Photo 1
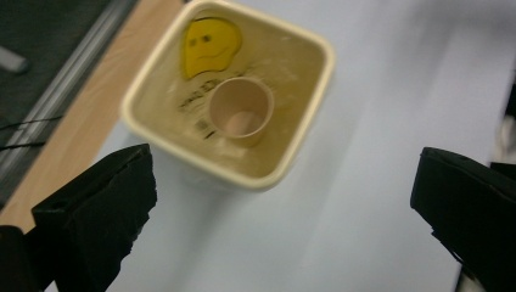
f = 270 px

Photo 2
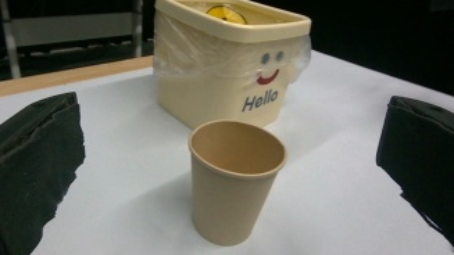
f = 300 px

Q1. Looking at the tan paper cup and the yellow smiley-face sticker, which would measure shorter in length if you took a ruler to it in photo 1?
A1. The yellow smiley-face sticker

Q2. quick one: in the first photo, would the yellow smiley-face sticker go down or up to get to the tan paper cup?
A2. Down

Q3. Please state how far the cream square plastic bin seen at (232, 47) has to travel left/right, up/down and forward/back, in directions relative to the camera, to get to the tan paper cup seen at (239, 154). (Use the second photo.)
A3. Right 0.2cm / down 10.2cm / back 4.1cm

